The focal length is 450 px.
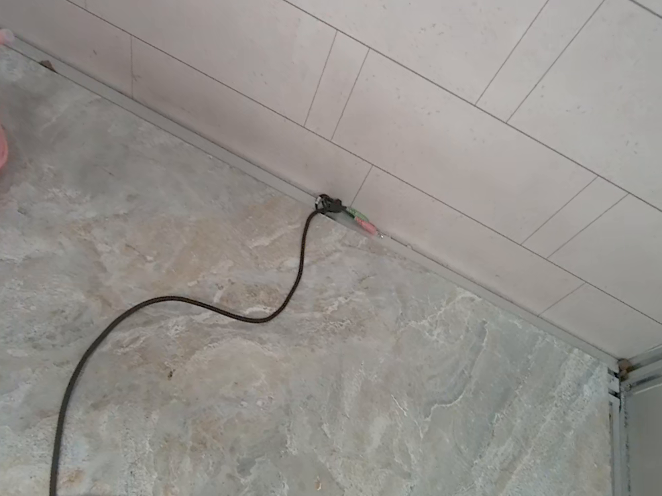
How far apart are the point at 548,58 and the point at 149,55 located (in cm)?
45.3

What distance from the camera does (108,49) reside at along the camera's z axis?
0.590 m

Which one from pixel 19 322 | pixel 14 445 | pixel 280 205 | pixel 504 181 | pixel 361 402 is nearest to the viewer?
pixel 14 445

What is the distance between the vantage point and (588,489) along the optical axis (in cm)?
52.8

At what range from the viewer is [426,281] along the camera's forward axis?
0.609 metres

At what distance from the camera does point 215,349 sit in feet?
1.514

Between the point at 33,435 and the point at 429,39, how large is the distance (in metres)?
0.501

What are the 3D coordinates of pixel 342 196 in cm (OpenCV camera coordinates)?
(1.2, -6.3, 63.7)

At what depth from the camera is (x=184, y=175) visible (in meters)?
0.565

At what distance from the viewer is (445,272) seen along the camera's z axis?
2.057 ft

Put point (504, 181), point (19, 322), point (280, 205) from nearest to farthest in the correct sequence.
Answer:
point (19, 322) < point (504, 181) < point (280, 205)

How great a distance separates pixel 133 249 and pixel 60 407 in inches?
6.71

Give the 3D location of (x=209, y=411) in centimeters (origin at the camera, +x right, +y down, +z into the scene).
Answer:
(-12.1, 15.2, 42.7)

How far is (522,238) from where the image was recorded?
59.3cm

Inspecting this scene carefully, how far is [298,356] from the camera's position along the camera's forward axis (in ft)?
1.606

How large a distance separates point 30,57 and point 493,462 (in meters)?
0.751

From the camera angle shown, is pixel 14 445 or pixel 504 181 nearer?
pixel 14 445

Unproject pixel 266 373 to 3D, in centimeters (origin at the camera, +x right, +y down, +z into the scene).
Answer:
(-7.0, 12.7, 46.7)

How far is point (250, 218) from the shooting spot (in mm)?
566

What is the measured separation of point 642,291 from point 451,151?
29.7 centimetres

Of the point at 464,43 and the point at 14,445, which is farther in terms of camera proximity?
the point at 464,43

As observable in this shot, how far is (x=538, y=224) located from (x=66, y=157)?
56.9 cm

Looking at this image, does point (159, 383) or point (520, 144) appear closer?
point (159, 383)
